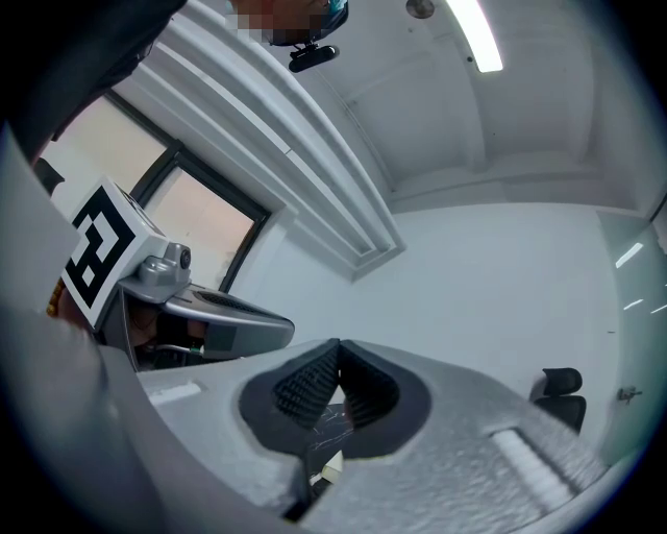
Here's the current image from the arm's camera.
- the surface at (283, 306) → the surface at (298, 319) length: 19.3 cm
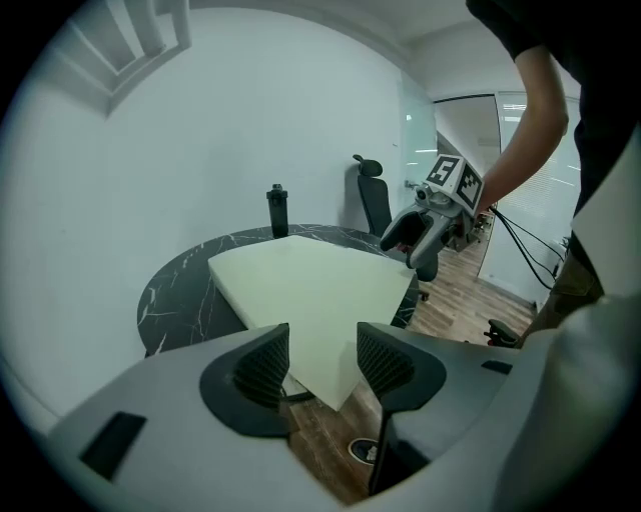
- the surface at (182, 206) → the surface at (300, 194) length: 79.6 cm
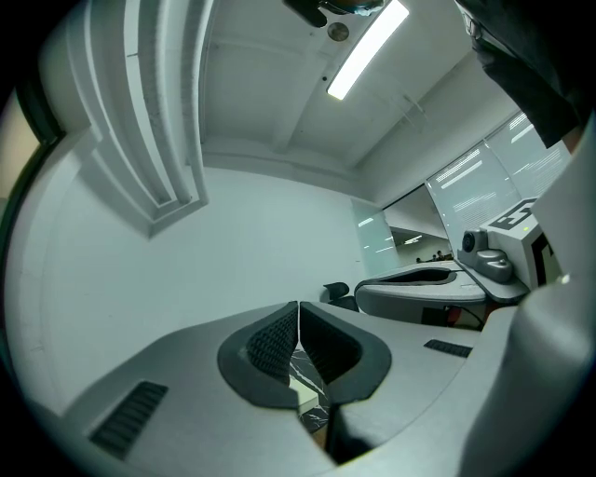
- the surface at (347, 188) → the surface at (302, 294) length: 231.2 cm
